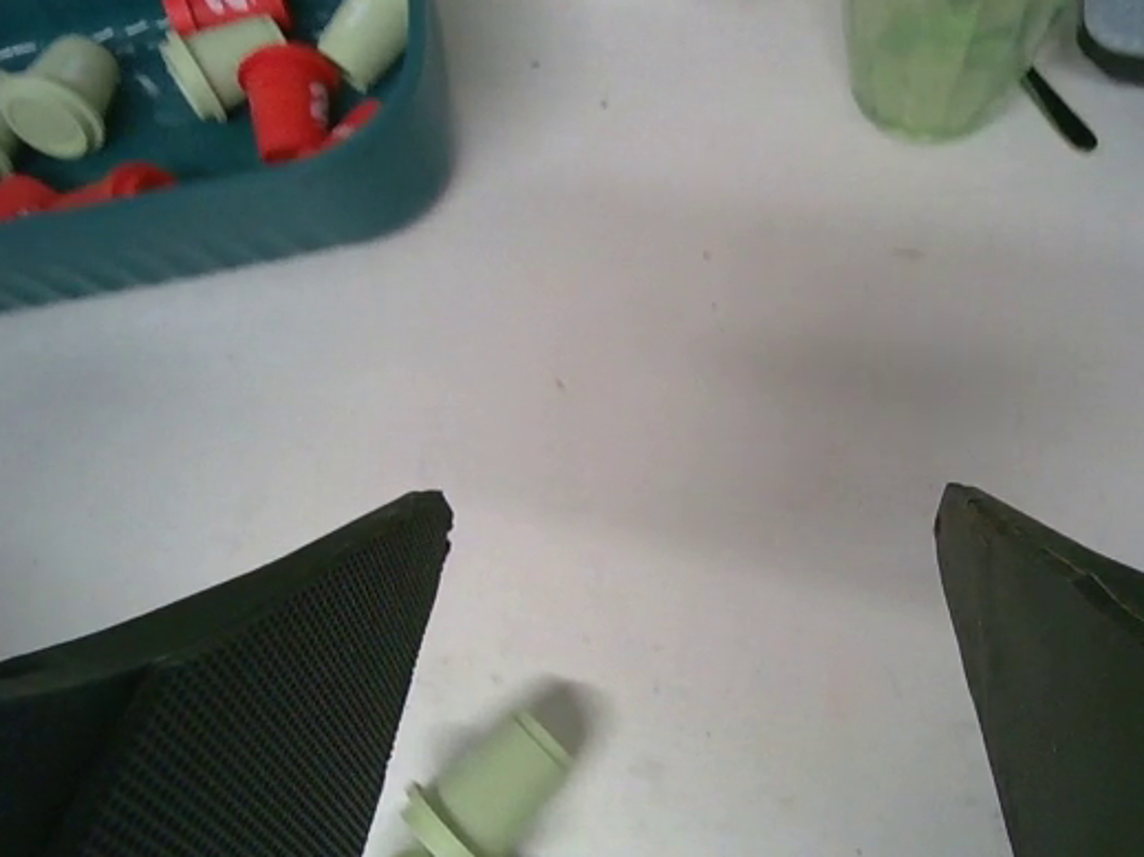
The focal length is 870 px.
Prompt: For my lab report, what is the width of the green cup at (x=56, y=102)?
[A] 49 mm
[B] 103 mm
Response: A

Prompt: Need depth of the green cup at (x=56, y=102) from the camera.
[A] 579 mm
[B] 335 mm
Response: B

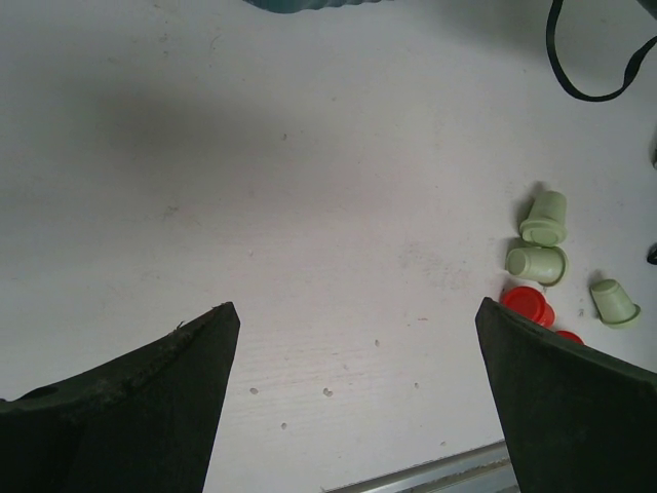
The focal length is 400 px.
Prompt: Need depth of the translucent green cup at (x=617, y=310) from the camera.
[A] 196 mm
[B] 96 mm
[C] 48 mm
[D] 396 mm
Response: D

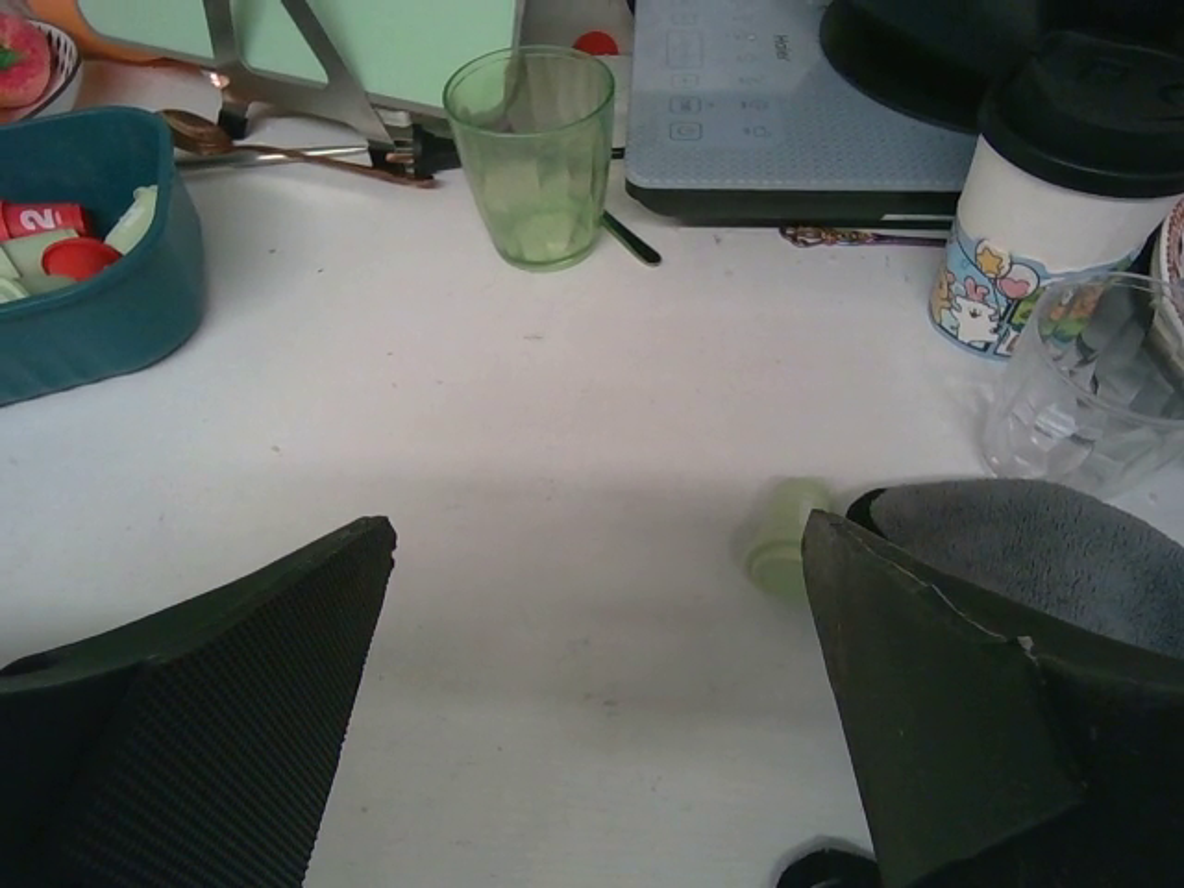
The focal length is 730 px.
Prompt: Need depth of the dark teal storage basket at (x=117, y=322) from the camera.
[A] 96 mm
[B] 181 mm
[C] 635 mm
[D] 338 mm
Response: D

